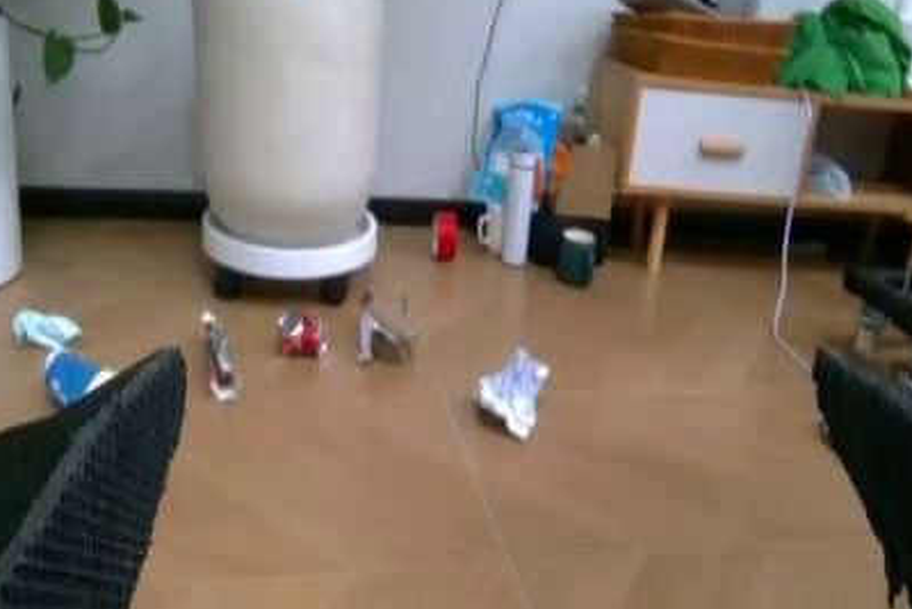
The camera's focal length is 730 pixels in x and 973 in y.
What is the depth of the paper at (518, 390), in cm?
121.4
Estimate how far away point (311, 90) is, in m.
1.42
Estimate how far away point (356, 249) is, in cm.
158.6
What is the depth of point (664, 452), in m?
1.23
